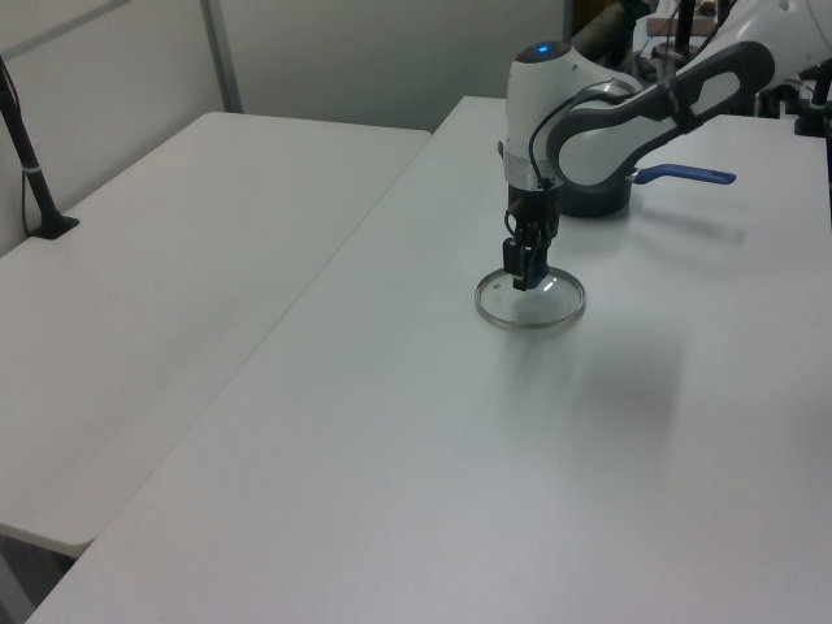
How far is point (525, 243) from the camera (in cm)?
113.0
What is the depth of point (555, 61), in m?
0.954
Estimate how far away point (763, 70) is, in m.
0.819
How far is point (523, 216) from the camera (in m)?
1.098
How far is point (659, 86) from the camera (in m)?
0.862
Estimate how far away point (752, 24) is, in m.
0.819
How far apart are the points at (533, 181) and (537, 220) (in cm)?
6.7
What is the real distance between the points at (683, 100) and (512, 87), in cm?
22.4
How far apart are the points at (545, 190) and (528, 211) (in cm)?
3.6
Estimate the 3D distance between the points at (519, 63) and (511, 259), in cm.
27.3
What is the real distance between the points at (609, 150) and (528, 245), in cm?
26.0
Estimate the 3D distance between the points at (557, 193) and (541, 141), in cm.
9.3
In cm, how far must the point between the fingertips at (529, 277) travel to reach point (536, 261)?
3.2
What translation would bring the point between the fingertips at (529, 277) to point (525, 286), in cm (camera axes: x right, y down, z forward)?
-1.1, 1.5, -3.4
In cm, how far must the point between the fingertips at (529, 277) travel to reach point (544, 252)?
4.3
